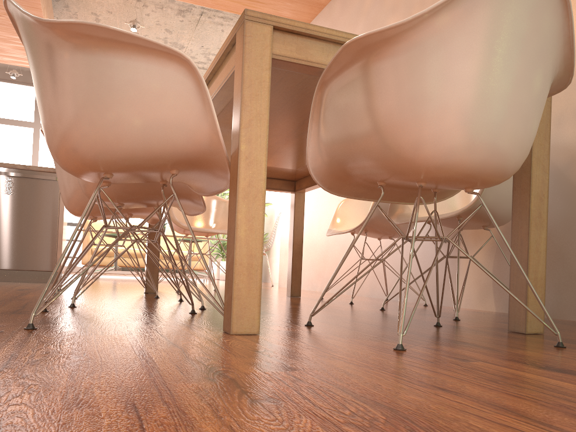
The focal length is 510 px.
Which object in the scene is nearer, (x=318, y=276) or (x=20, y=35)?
(x=20, y=35)

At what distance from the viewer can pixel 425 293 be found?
131 inches

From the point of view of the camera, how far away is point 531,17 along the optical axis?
122 cm

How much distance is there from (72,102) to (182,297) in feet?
5.43

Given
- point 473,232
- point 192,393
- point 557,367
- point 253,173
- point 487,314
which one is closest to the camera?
point 192,393

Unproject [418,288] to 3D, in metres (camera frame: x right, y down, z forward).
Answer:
(0.87, 0.49, 3.40)

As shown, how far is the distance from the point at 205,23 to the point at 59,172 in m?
4.93

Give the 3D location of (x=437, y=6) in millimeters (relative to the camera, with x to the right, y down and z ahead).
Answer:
(326, -454, 1168)

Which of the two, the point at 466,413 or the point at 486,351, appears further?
the point at 486,351

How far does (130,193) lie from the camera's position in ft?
6.66

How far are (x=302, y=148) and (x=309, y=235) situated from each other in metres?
2.58

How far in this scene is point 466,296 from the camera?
2957 millimetres

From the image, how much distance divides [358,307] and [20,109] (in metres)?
8.06

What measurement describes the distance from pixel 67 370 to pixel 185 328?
603 mm

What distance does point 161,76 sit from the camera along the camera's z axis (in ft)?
4.35

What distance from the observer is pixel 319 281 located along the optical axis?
4.84 m

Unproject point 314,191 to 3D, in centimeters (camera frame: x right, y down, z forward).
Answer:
(26, -24, 513)

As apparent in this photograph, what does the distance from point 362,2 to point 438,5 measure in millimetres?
3632

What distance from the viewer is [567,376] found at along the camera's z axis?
34.3 inches

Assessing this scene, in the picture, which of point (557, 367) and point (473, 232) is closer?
point (557, 367)

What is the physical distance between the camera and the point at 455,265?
308cm

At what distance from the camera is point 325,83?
1.45 m

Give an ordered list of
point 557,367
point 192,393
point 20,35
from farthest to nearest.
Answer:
point 20,35, point 557,367, point 192,393
